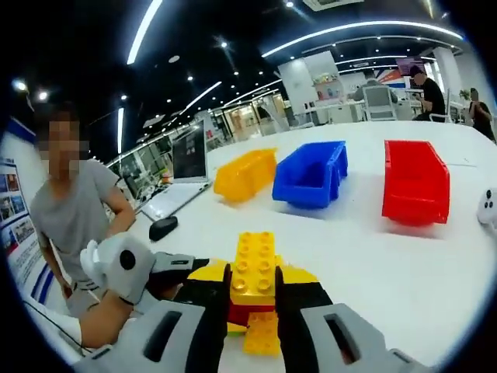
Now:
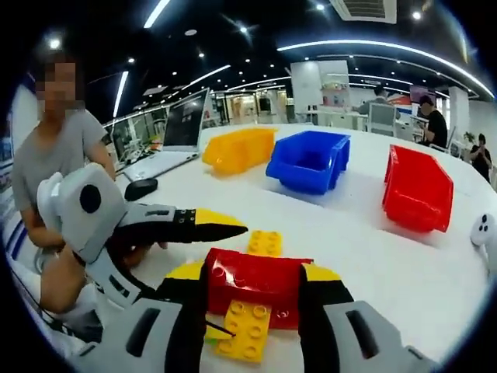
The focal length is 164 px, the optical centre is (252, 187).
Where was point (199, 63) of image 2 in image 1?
[189, 86]
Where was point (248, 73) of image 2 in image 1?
[240, 85]
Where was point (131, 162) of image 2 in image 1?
[147, 198]
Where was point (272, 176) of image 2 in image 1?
[279, 199]
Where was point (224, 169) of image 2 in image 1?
[235, 197]
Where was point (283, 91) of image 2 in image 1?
[278, 94]
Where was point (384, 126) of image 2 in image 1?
[382, 107]
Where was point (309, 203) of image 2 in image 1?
[314, 218]
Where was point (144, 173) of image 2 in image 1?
[162, 211]
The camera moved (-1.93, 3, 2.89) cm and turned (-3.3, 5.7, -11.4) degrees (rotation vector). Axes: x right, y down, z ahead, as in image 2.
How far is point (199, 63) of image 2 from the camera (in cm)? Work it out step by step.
In image 1: (189, 86)
Lens distortion: too large to triangulate
Estimated depth ≈ 331.2 cm
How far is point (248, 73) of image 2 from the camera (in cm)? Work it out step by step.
In image 1: (240, 85)
Lens distortion: too large to triangulate
Estimated depth ≈ 448.6 cm
